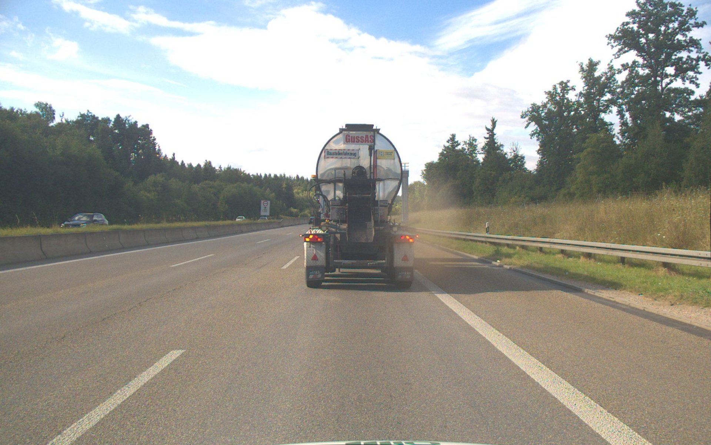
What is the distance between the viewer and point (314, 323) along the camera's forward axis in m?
8.82

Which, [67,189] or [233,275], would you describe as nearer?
[233,275]

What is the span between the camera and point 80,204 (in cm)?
7218

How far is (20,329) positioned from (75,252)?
15750mm

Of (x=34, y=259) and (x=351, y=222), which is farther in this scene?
(x=34, y=259)

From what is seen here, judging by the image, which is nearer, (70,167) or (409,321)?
(409,321)

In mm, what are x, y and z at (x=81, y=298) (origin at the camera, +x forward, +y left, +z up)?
(11164, 5230, -1421)

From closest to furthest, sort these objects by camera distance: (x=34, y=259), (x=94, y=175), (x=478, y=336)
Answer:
1. (x=478, y=336)
2. (x=34, y=259)
3. (x=94, y=175)

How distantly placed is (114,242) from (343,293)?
1770 cm

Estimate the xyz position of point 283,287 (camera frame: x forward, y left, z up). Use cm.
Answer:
(1321, 171, -143)

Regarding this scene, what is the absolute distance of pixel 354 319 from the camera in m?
9.19

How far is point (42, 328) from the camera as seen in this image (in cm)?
824

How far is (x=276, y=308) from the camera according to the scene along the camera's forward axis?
405 inches

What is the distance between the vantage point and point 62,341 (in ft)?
24.2

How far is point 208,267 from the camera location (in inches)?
731

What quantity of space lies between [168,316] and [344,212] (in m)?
5.05

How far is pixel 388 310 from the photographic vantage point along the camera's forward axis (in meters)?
10.1

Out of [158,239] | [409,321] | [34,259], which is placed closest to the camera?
[409,321]

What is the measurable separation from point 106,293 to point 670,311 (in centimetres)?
1065

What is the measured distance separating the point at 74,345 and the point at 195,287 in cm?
601

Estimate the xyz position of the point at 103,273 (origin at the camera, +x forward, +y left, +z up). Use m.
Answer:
(15.91, 6.86, -1.39)

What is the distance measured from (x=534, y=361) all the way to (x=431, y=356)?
1.13m

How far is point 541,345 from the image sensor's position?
24.4ft
